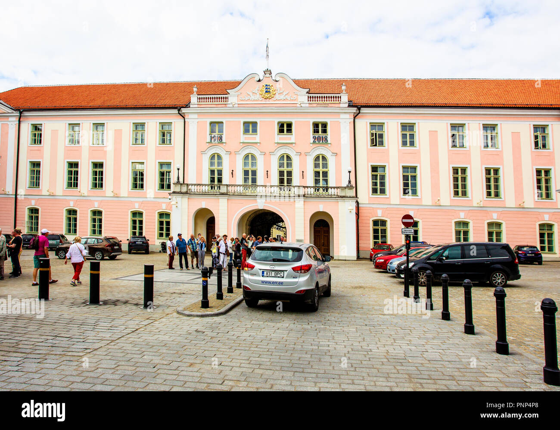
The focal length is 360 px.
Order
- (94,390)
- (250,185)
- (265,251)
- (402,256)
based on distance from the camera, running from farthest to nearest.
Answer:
(250,185), (402,256), (265,251), (94,390)

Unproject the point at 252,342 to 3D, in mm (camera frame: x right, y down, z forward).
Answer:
(-482, 2206, 6180)

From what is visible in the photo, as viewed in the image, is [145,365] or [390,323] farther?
[390,323]

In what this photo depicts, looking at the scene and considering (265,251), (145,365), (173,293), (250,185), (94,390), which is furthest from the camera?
(250,185)

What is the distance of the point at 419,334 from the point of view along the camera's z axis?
6941 millimetres

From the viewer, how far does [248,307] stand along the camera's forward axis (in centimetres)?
924

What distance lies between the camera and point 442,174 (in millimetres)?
29938

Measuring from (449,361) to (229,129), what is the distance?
2795 cm

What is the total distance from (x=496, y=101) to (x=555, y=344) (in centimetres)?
3263

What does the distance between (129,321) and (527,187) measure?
107 ft

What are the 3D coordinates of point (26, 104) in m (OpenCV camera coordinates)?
(-24.58, -10.73, 34.62)

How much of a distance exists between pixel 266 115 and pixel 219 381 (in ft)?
92.5

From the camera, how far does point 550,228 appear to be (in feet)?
96.2

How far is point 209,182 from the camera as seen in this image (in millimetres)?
30625

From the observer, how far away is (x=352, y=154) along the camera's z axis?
98.8 ft

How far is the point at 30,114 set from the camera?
3306 centimetres

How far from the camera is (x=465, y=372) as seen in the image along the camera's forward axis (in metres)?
4.95

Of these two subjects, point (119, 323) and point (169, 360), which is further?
point (119, 323)

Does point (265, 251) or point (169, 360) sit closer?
point (169, 360)

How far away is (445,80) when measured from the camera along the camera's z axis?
3559cm

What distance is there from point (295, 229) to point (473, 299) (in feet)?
56.7

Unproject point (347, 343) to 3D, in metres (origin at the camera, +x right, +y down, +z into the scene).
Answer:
(1.18, 2.25, 6.26)
